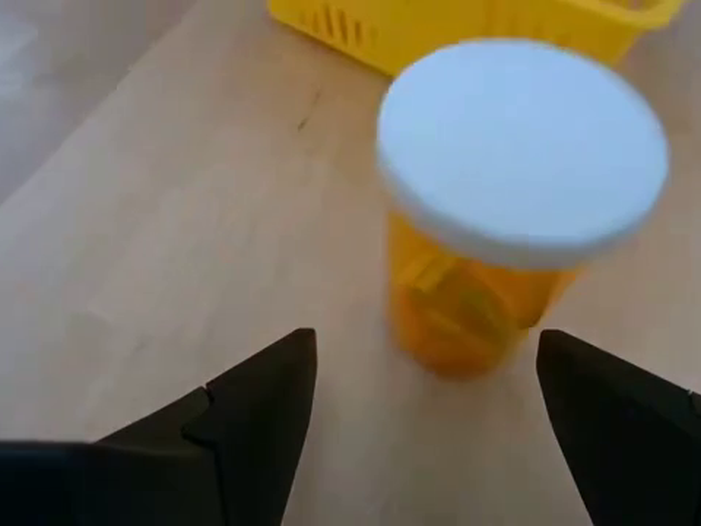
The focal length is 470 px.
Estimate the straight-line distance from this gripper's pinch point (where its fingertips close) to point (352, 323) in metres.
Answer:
0.026

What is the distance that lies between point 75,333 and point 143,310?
0.018m

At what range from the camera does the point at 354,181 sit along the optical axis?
159mm

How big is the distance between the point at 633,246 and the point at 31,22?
0.254m

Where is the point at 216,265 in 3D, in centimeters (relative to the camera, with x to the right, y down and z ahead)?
(-3.9, 0.1, 14.0)

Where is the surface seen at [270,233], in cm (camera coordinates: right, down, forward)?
(-2.4, -0.9, 14.7)

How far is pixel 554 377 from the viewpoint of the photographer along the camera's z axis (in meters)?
0.087

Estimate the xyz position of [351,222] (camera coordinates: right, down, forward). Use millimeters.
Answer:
(0, -13, 149)

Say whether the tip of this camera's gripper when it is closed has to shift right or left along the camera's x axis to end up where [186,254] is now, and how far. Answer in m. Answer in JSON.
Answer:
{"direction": "left", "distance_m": 0.063}

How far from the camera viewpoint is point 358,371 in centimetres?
12.3

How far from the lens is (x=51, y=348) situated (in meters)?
0.126

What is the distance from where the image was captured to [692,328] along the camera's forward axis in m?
0.129

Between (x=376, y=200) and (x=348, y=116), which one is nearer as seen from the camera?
(x=376, y=200)

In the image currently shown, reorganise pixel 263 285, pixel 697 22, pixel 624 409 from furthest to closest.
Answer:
pixel 697 22 → pixel 263 285 → pixel 624 409

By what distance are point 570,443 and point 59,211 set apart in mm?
156

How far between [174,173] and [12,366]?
0.239 ft

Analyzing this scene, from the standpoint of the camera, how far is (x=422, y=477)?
10.9 cm

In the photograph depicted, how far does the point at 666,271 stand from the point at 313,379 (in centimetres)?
11.2

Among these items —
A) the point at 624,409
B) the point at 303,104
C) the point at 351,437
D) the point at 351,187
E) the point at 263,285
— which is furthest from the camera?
the point at 303,104

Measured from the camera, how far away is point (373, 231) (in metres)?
0.147

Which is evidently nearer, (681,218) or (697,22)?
(681,218)

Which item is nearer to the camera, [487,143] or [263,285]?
[487,143]

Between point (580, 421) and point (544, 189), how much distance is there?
4.0 centimetres

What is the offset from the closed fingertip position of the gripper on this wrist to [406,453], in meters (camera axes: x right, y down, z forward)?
(-0.001, 0.025, 0.003)

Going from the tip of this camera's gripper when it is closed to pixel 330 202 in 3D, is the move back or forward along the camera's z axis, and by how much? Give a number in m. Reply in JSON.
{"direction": "forward", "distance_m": 0.045}

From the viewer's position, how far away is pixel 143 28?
20.6 centimetres

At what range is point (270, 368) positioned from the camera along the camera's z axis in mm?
84
